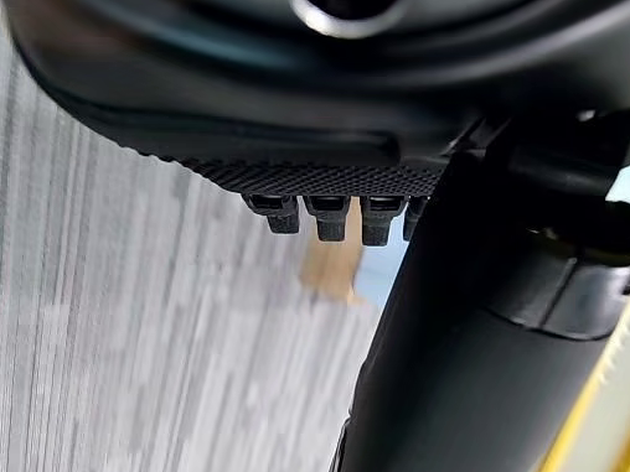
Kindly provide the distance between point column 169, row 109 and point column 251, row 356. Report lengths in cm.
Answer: about 109.1 centimetres
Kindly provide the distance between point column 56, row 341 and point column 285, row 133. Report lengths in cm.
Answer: about 76.3 centimetres
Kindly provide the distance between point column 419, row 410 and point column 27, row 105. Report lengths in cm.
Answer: about 66.4 centimetres
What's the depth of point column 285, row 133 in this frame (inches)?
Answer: about 2.6 inches
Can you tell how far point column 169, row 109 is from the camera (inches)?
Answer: about 2.5 inches
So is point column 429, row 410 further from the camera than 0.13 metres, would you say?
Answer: no
